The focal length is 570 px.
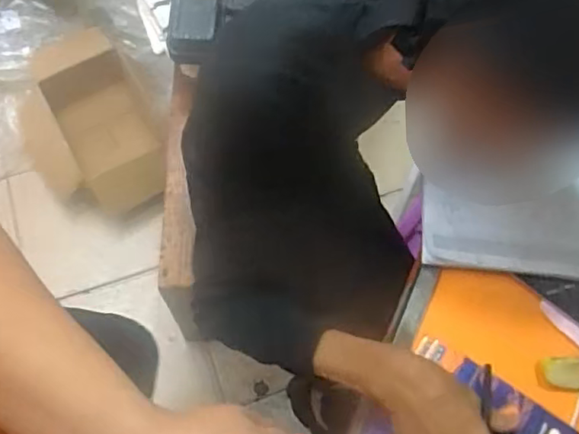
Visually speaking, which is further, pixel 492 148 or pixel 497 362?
pixel 497 362

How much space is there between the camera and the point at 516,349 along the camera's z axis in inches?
25.21

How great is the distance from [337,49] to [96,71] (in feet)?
4.313

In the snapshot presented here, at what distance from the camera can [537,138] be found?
21.42 inches

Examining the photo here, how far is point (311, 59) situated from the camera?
54.1 centimetres

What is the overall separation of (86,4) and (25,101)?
0.351 metres

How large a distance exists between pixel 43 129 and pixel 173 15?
2.302ft

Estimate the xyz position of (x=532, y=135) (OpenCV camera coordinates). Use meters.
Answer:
(0.226, -0.077, 0.543)

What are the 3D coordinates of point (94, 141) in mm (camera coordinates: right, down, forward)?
(-591, -230, 1704)

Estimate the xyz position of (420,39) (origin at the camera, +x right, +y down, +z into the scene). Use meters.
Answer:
(0.110, -0.151, 0.488)

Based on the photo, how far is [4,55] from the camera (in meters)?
1.601

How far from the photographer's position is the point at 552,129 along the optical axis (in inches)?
21.02

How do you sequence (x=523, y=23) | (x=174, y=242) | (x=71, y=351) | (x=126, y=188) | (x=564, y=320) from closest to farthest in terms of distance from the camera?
(x=71, y=351)
(x=523, y=23)
(x=564, y=320)
(x=174, y=242)
(x=126, y=188)

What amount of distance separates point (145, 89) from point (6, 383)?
1.451 metres

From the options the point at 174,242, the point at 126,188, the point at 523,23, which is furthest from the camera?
the point at 126,188

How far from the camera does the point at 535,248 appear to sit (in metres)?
0.655

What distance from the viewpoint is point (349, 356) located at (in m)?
0.545

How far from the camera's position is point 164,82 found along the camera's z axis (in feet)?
5.392

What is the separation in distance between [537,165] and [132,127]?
4.466 ft

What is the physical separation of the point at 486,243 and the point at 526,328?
0.331 ft

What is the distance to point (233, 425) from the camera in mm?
366

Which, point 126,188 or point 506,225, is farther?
point 126,188

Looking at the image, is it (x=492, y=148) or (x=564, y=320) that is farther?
(x=564, y=320)
